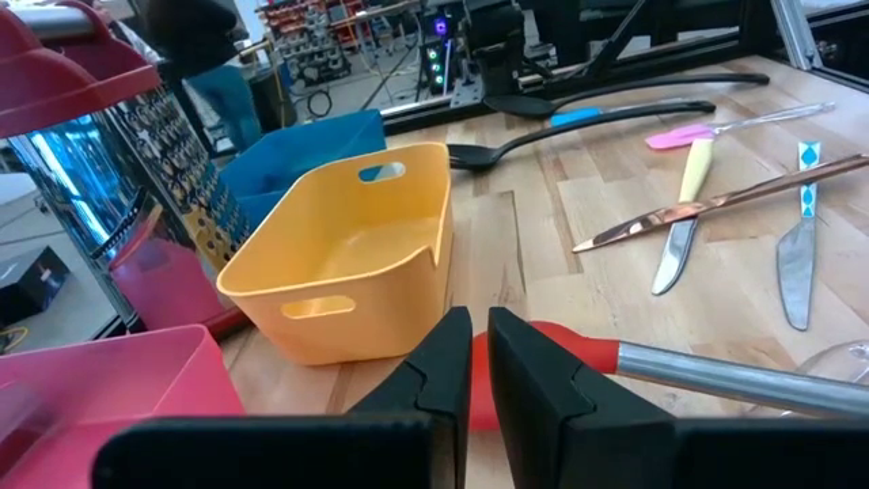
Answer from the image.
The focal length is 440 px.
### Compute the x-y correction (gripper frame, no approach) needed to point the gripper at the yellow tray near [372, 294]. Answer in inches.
2.0 to the left / 2.4 down

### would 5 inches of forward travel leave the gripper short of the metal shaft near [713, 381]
No

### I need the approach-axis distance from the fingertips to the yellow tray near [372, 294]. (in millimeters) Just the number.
145

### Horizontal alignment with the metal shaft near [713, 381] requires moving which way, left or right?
right

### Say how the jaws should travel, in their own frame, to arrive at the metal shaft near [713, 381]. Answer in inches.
4.2 to the right / 2.4 down / 2.3 forward

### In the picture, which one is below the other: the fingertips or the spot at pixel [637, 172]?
The fingertips

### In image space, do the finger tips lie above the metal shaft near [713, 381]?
Yes

